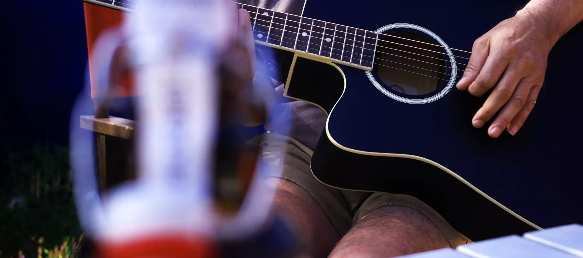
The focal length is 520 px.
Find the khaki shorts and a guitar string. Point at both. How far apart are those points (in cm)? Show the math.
Khaki shorts: pixel (336, 197), depth ~ 74.8 cm
Guitar string: pixel (343, 32), depth ~ 69.9 cm
Gap in the image plane ~ 22.7 cm
Depth gap = 74.8 - 69.9 = 4.9 cm
Straight-line distance = sqrt(gap in the image plane**2 + depth gap**2) = sqrt(22.7**2 + 4.9**2) = 23.2 cm
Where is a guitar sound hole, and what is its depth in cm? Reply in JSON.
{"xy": [409, 64], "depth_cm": 73.1}
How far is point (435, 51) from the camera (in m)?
0.727
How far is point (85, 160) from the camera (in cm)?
62.9
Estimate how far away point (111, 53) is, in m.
0.559
